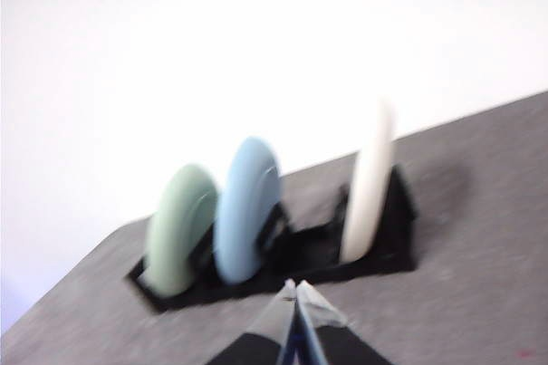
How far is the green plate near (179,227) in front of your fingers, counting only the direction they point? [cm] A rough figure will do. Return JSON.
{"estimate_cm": 37}
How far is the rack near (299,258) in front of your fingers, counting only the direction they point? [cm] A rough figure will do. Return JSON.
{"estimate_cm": 39}
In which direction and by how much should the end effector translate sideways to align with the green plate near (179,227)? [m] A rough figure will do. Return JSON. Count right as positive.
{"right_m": -0.15}
